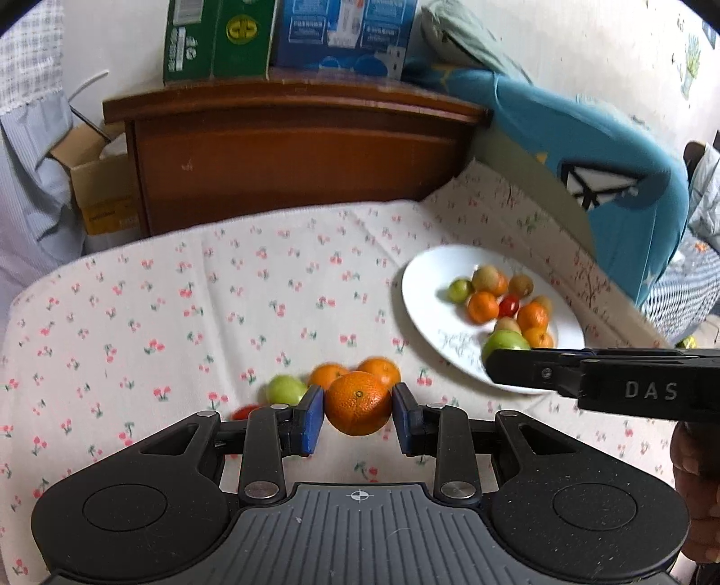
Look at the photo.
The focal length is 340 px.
[request] Determine the distance from the spot at (365, 143) to the spot at (292, 573). In centimetres, please.
[reply] Estimated: 42.7 cm.
[request] does the camera sit more than 18 cm from the spot at (546, 239)
(yes/no)
[reply] Yes.
[request] What distance is the spot at (319, 256) from the camera at? In centimetres, please.
[reply] It's about 33.9 cm away.
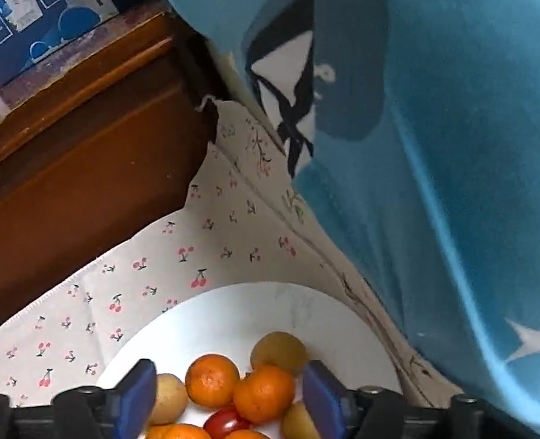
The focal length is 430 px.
[request] Determine the distance from the spot at (314, 179) to the spot at (169, 24). In centimetres, please.
[reply] Estimated: 21.6 cm.
[request] does the camera sit more than 60 cm from the spot at (169, 24)
(yes/no)
[reply] No.
[request] What distance is the spot at (82, 165) from the camera at? In centimetres, please.
[reply] It's about 34.8 cm away.
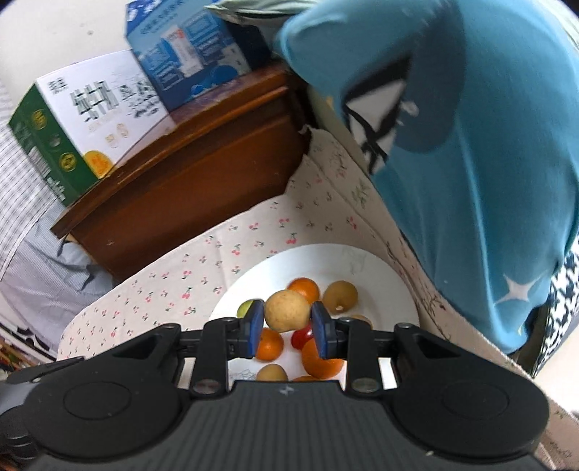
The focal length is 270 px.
[request] Determine the distance from the spot at (303, 28) to the spot at (356, 208). In centimetres, please.
[reply] Estimated: 17.0 cm.
[request] does the camera sit more than 36 cm from the spot at (303, 28)
(yes/no)
[reply] No.
[request] What distance is the spot at (120, 245) from the camera at? In centimetres, please.
[reply] It's about 41.1 cm away.
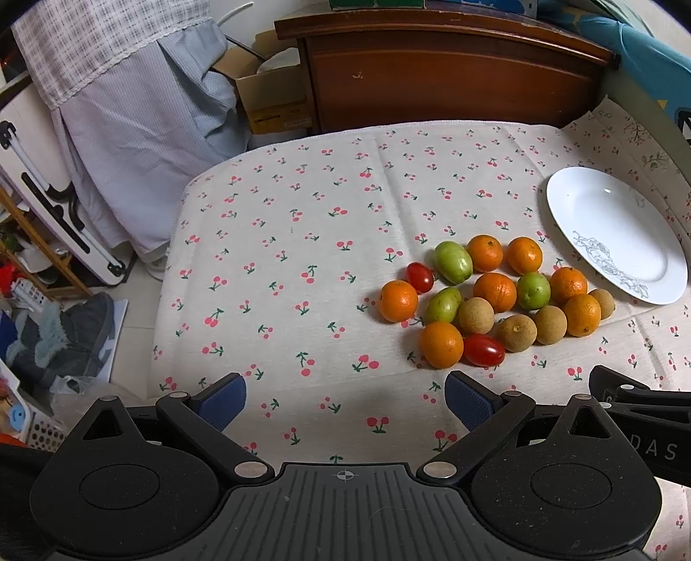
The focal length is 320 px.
[request] Determine the distance from the spot at (497, 347) to the spot at (103, 186). In centimetres, please.
[reply] Estimated: 64.6 cm.
[request] does the camera sit more than 55 cm from the spot at (374, 199)
(yes/no)
[reply] No.
[request] What distance is the spot at (341, 476) from the camera at? In centimetres, please.
[reply] It's about 5.9 cm away.
